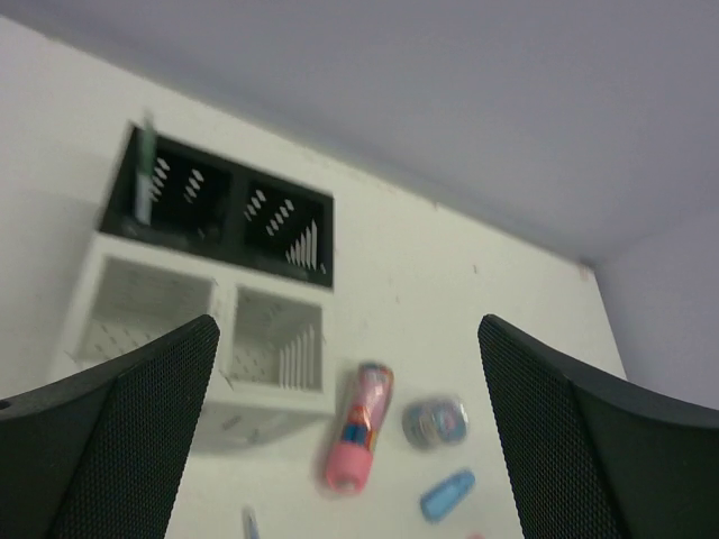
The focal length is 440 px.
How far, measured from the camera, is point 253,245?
46.3 cm

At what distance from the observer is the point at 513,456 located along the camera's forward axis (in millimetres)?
117

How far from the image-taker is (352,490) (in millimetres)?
448

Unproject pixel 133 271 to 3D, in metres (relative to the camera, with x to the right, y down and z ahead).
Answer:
(-0.166, -0.001, 0.310)

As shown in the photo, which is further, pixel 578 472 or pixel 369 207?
pixel 369 207

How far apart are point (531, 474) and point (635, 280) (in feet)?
3.138

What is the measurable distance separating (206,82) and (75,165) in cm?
22.3

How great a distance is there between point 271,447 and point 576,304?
0.665 meters

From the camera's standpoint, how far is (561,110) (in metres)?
0.632

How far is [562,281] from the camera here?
0.858 meters

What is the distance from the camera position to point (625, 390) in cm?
8.5

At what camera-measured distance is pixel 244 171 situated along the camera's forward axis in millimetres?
387

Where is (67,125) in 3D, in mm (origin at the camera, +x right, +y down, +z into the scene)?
(-316, -156, 459)

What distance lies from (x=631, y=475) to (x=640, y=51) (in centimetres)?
65.6

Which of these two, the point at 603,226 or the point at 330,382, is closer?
the point at 330,382

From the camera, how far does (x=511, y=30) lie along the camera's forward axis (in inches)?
20.85

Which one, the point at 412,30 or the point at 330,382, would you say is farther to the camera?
the point at 412,30
